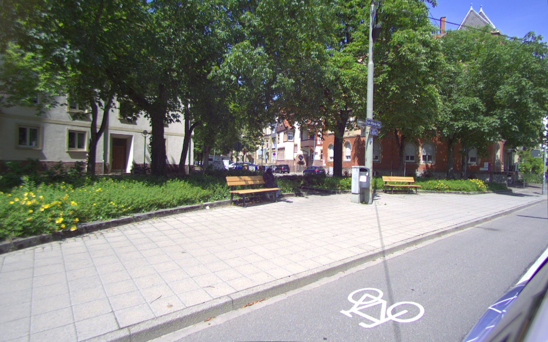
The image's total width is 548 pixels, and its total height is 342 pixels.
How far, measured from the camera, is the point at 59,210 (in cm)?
455

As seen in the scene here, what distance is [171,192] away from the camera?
24.8 ft

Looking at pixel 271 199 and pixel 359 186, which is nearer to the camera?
pixel 271 199

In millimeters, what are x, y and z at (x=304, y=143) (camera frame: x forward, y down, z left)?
(55906, -4652, -6710)

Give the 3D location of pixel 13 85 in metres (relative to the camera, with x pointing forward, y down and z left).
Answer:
(15.72, -4.39, 14.23)

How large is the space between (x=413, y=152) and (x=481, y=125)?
1697cm

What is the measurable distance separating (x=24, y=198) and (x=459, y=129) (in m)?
24.9

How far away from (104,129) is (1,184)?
1899cm

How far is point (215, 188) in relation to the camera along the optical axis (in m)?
8.76

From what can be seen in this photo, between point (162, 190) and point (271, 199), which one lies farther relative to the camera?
point (271, 199)

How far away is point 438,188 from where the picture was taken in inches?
621

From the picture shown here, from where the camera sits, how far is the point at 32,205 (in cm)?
455

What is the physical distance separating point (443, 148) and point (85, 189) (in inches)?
1473

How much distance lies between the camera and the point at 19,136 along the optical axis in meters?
23.5

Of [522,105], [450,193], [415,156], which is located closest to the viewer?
[450,193]

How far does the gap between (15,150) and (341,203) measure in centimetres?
2258

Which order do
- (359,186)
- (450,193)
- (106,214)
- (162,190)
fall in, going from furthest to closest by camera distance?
1. (450,193)
2. (359,186)
3. (162,190)
4. (106,214)

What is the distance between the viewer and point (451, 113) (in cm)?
1776

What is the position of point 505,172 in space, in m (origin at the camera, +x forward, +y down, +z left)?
(31.88, 0.53, -26.41)

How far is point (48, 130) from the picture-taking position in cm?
2116

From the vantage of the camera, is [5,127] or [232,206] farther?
[5,127]

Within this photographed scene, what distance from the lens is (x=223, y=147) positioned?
62689mm

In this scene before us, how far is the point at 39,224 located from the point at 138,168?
1838 centimetres
